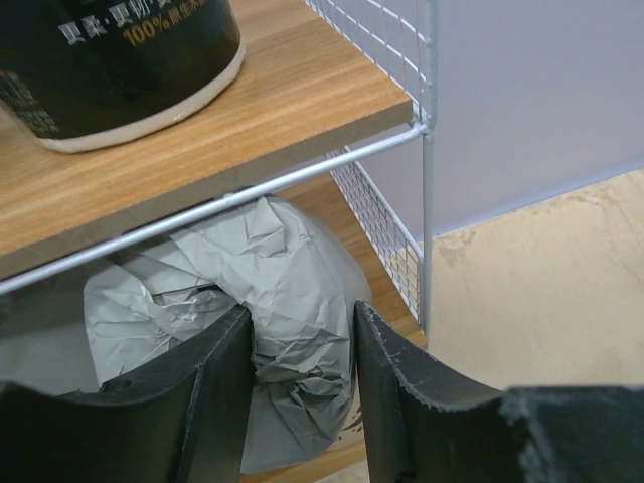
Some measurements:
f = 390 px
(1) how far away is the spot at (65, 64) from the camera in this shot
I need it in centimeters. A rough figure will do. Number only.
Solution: 12
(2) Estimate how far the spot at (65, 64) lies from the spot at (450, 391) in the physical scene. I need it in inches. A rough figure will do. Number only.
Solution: 6
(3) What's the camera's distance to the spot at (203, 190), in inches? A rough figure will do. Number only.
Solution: 5
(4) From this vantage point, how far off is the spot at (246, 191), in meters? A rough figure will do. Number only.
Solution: 0.13
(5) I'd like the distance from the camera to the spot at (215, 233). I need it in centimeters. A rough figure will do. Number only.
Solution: 13
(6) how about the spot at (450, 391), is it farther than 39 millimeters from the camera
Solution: yes
